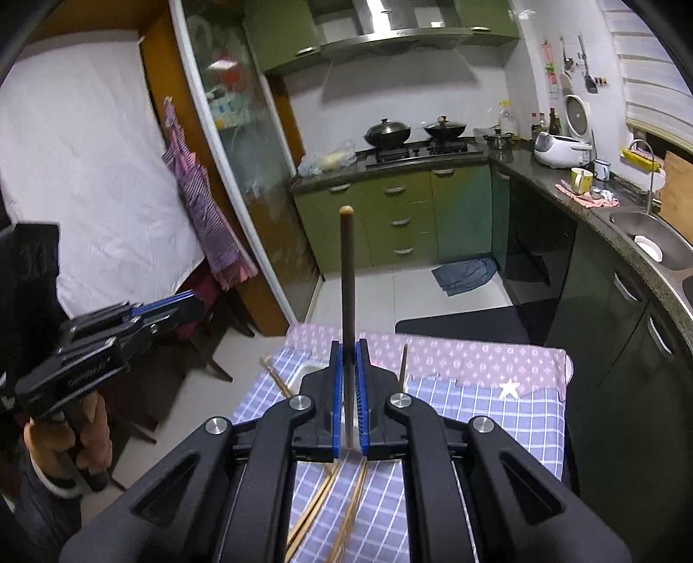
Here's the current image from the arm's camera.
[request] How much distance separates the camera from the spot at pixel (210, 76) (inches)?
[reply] about 34.0 in
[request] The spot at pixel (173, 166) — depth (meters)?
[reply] about 1.002 m
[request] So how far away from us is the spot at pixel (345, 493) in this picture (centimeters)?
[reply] about 30.8 cm
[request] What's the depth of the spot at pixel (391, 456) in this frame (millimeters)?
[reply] about 68 mm
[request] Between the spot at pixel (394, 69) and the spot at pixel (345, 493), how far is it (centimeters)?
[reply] about 222.7 cm
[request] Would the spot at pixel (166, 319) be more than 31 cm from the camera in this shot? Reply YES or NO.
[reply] NO
